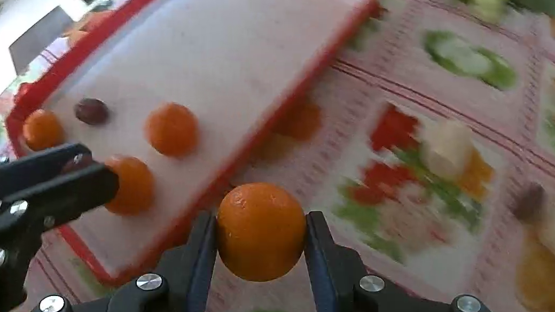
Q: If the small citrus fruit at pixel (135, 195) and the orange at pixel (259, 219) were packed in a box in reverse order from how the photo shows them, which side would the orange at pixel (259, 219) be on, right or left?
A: left
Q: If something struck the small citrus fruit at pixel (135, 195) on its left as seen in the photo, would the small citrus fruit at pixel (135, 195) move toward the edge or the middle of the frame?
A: the middle
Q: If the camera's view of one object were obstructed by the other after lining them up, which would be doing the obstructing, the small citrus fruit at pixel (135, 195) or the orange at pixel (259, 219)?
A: the orange
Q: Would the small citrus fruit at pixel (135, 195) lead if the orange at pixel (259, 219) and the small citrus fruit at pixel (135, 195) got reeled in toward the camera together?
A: no
